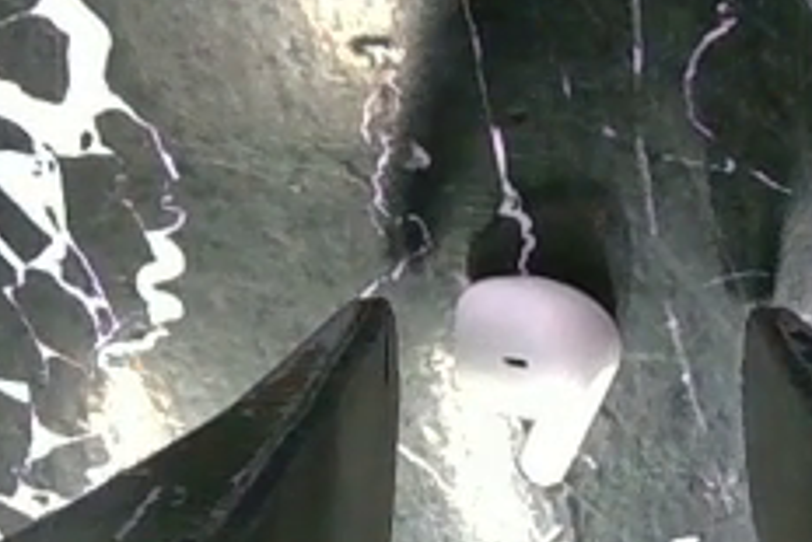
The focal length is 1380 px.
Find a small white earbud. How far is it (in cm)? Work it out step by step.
Position in the image: (537, 340)
Edges: (453, 335), (600, 409)
Size in pixels = √((600 − 453)² + (409 − 335)²) = 165 px
True size ≈ 1.9 cm
Distance = focal length × true size / size in pixels = 1380 × 1.9 / 165 = 15.9 cm
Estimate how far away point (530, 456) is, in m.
0.16
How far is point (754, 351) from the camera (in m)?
0.14
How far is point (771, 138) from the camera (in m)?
0.14
